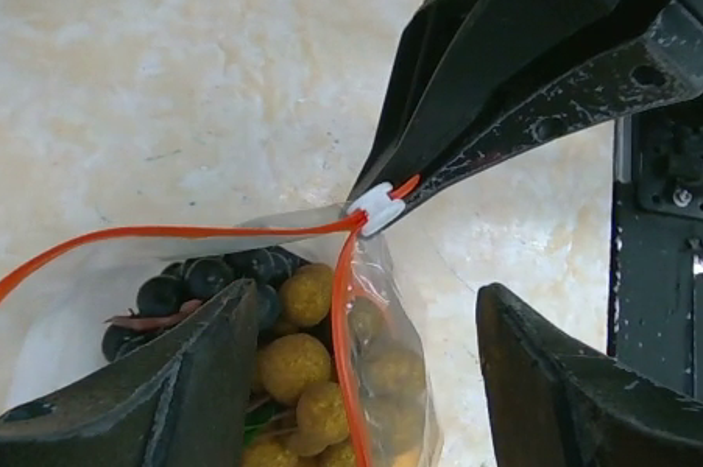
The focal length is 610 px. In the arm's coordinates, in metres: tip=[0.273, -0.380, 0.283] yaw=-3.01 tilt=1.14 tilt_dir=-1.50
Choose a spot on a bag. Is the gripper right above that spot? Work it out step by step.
Bag: at (39, 321)
Going straight down, the gripper lands at: (356, 318)
Gap right in the image ≈ -0.180 m
Gap up in the image ≈ 0.021 m
Image right, in the arm's axes = (cos(yaw), sin(yaw)) = (cos(-3.01), sin(-3.01)) = (-0.991, -0.131)
Image up, in the arm's axes = (-sin(yaw), cos(yaw)) = (0.131, -0.991)
Move = gap right * image right + gap up * image up = -0.180 * (-0.991, -0.131) + 0.021 * (0.131, -0.991) = (0.181, 0.003) m
Target = tip + move = (0.273, -0.380) + (0.181, 0.003) = (0.454, -0.377) m
Distance to move = sqrt(0.181^2 + 0.003^2) = 0.181 m
Lined up (within 0.02 m)? 0.181 >= 0.02, so no
